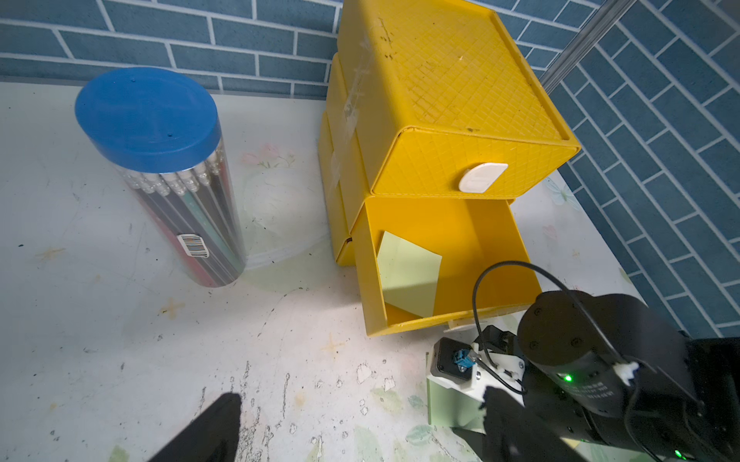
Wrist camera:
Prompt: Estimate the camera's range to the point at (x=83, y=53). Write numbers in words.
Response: thirty-seven centimetres

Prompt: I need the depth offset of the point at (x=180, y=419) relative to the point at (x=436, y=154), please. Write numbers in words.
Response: five centimetres

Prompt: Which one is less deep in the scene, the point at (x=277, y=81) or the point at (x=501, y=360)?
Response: the point at (x=501, y=360)

